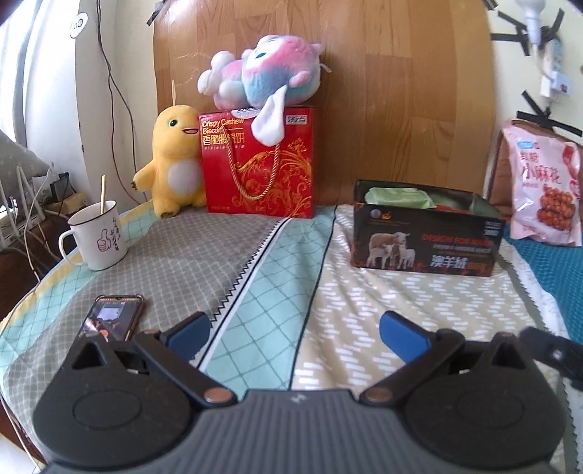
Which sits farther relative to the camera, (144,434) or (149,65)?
(149,65)

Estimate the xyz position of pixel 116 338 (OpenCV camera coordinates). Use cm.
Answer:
(-18.5, 8.9, 22.0)

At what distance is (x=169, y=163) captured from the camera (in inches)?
17.90

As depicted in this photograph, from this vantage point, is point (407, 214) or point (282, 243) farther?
point (282, 243)

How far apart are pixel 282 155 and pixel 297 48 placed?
0.613 ft

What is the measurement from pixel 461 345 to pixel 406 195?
278 millimetres

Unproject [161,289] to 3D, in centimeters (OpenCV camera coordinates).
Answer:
(-16.6, 4.7, 29.7)

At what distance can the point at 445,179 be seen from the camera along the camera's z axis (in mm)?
496

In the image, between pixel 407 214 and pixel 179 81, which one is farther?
pixel 179 81

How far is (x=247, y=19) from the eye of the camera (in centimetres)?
40.0

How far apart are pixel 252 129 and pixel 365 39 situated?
0.945 feet

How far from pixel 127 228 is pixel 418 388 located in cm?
53.6

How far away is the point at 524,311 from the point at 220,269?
1.241 ft

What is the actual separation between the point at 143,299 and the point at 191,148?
0.994 ft

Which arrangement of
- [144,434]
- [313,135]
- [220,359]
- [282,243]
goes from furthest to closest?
[313,135] → [282,243] → [220,359] → [144,434]

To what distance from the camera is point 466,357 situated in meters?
0.08

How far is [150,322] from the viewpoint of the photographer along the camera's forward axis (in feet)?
0.82

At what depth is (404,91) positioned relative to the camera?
418mm

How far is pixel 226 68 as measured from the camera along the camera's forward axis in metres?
0.40

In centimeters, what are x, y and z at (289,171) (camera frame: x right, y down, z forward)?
(-1.5, -13.4, 44.9)

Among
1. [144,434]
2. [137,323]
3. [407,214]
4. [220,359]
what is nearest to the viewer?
[144,434]

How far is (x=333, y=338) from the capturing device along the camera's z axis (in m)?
0.24

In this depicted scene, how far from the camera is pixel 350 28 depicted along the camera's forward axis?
1.245 ft
